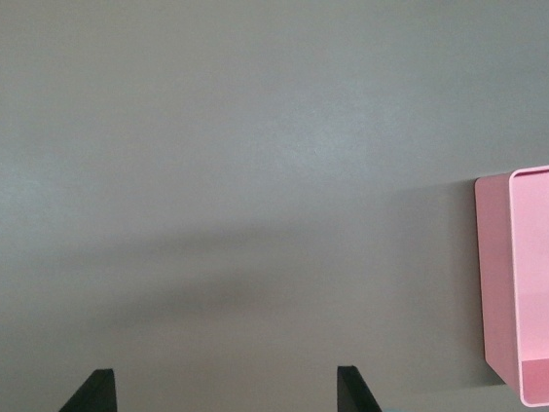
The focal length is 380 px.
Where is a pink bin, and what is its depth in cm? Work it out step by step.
Location: (520, 202)
Edges: (518, 170), (518, 393)
Apparent size = 393 - 170 = 223 px
Real size: about 31.9 cm
Distance = focal length * real size / apparent size = 380 * 31.9 / 223 = 54.4 cm
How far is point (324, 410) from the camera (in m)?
0.632
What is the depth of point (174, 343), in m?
0.631
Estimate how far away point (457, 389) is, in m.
0.615
